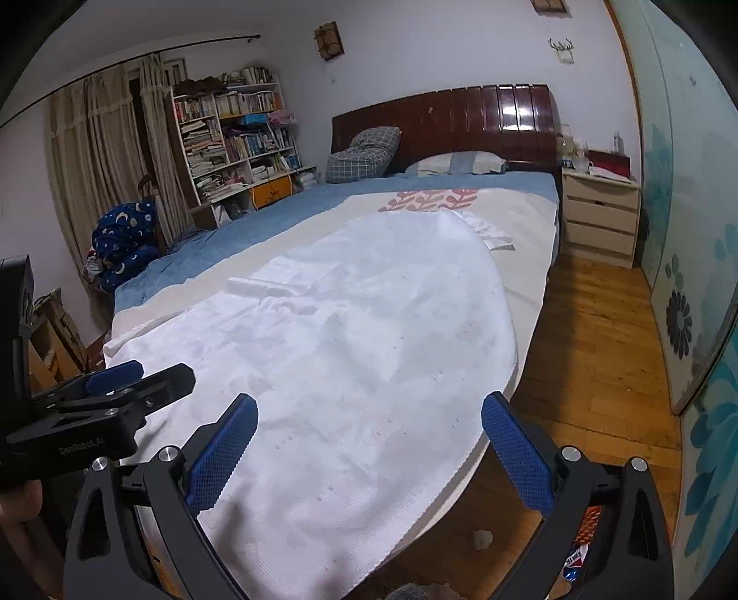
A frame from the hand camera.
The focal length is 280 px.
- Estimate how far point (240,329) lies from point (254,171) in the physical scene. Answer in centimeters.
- ~247.2 cm
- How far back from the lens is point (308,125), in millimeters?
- ~2319 mm
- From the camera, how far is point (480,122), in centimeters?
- ~142.0 cm
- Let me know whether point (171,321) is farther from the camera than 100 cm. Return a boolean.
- False
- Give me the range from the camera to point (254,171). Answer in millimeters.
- ~2250 mm
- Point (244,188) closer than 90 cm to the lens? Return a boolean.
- False
